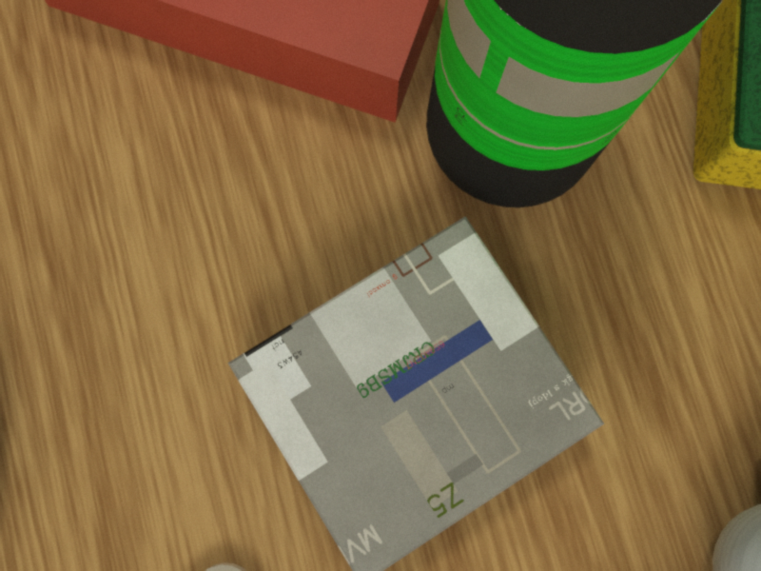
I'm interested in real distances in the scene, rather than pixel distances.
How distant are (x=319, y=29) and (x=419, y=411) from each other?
0.395 feet

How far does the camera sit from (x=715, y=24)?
0.287 m

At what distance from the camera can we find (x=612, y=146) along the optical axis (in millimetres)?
293

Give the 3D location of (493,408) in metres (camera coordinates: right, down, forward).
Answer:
(0.033, 0.036, 0.248)

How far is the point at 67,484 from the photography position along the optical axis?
27.0cm

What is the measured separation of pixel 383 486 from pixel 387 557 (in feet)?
0.063

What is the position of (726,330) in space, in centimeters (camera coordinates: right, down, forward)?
(11.4, 1.5, 28.2)

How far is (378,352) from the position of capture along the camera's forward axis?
25.0 cm

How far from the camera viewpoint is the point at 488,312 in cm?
25.3

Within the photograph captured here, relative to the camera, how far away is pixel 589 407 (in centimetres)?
24.8

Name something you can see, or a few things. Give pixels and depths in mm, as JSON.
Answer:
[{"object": "box", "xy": [414, 397], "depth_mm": 248}]

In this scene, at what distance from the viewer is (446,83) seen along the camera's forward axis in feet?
0.777

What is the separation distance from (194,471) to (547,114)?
6.10 inches

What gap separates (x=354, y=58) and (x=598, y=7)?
0.115 m

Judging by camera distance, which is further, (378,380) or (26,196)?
(26,196)

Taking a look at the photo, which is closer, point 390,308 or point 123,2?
point 390,308

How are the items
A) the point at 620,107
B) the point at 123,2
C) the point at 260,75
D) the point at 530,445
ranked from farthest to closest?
the point at 260,75 > the point at 123,2 > the point at 530,445 > the point at 620,107

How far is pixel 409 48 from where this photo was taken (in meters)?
0.262
